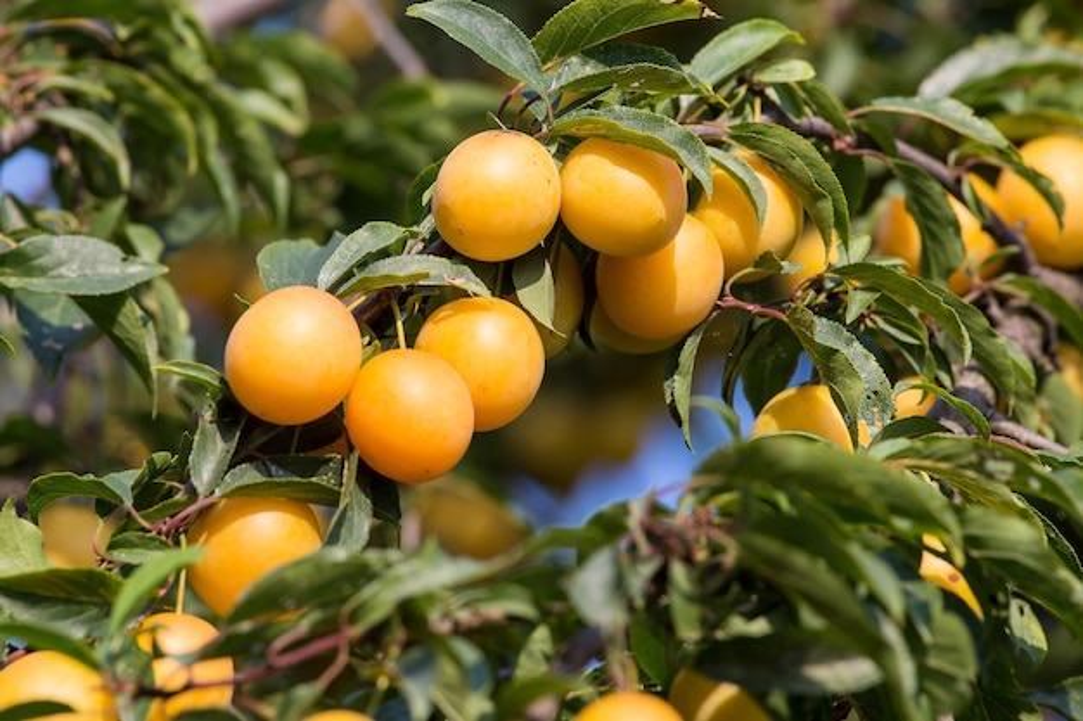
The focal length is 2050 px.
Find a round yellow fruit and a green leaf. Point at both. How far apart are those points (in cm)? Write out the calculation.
Round yellow fruit: pixel (293, 355), depth: about 42.5 cm
Green leaf: pixel (834, 483), depth: about 37.6 cm
Difference across the image: about 10.8 cm
Depth difference = 42.5 - 37.6 = 4.9 cm
Distance = sqrt(difference across the image^2 + depth difference^2) = sqrt(10.8^2 + 4.9^2) = 11.9 cm
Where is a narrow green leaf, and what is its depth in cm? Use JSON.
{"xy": [791, 663], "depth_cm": 38.2}
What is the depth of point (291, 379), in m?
0.427
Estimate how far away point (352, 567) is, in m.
0.379
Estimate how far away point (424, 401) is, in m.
0.430
